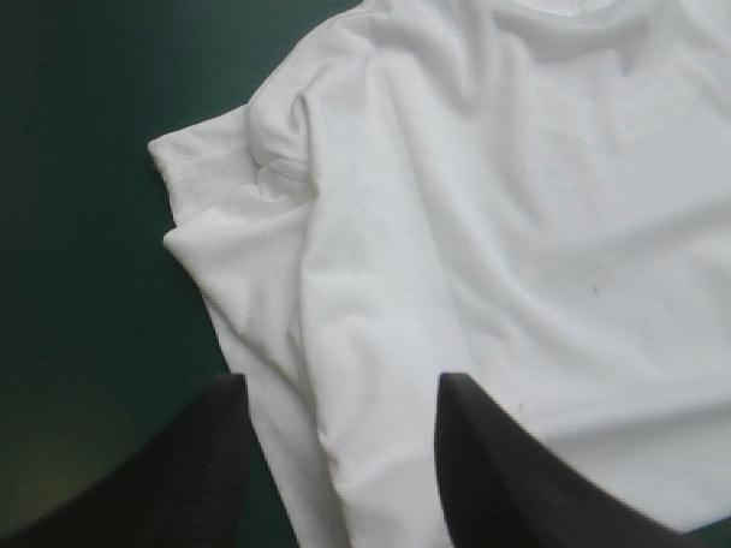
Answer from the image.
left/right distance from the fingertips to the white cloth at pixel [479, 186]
2.9 inches right
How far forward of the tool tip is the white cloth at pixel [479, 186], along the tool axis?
about 8.3 inches
